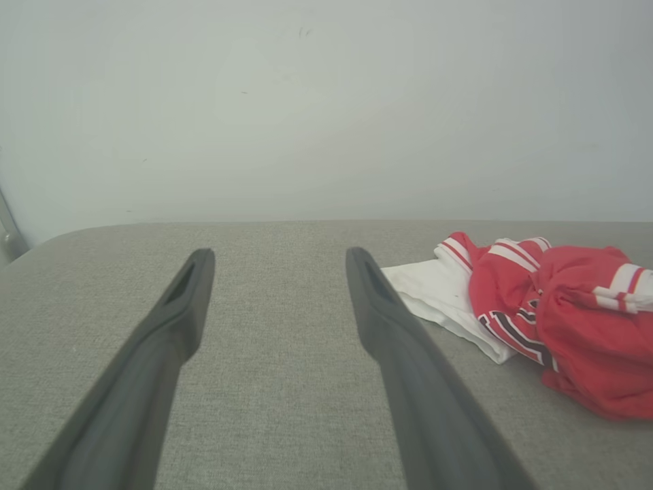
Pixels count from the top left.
What's the 3D distance the point at (286, 190) to the garment located at (586, 346)?
About 537 millimetres

